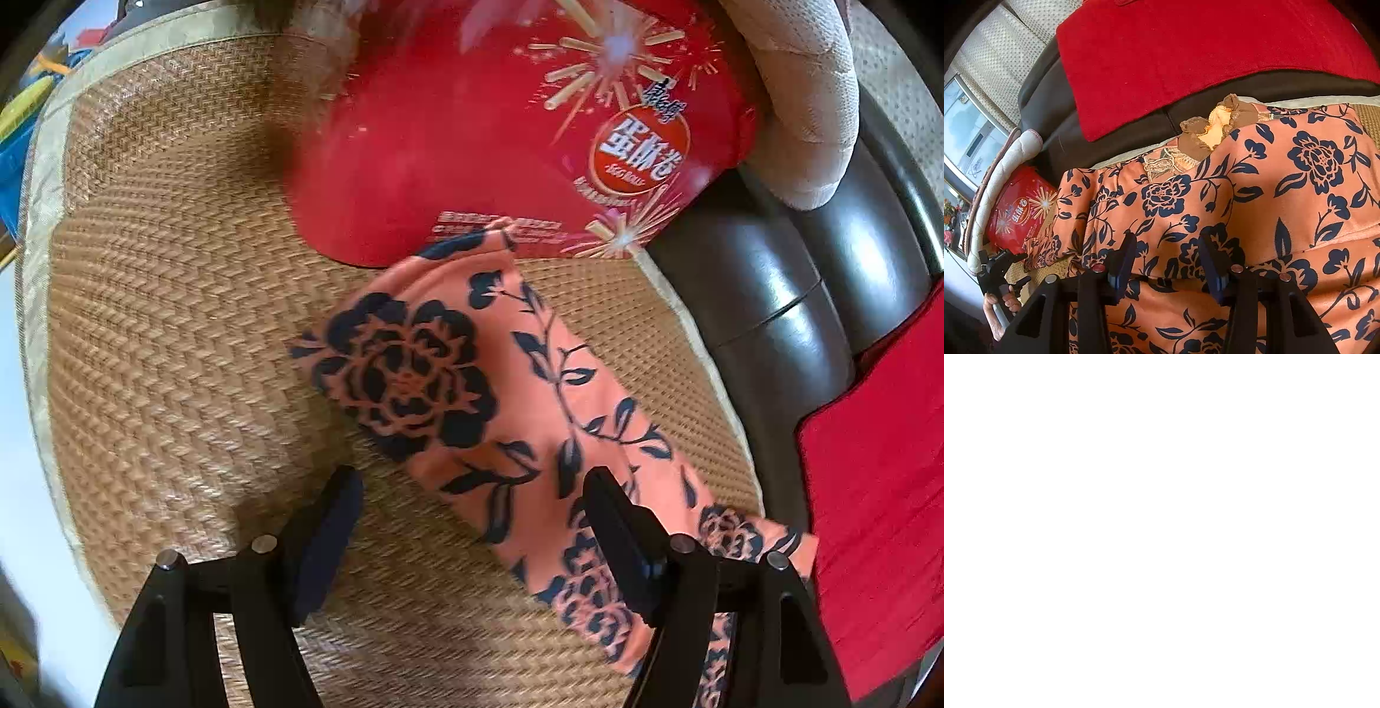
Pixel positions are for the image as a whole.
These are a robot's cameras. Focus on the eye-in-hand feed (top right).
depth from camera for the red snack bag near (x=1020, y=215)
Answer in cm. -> Approximately 40.2 cm.
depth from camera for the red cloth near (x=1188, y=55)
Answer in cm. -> Approximately 22.8 cm.
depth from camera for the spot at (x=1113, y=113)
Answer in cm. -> Approximately 33.3 cm.
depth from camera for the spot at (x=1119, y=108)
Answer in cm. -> Approximately 32.3 cm.
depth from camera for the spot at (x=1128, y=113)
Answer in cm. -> Approximately 32.5 cm.
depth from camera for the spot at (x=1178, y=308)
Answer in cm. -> Approximately 12.0 cm.
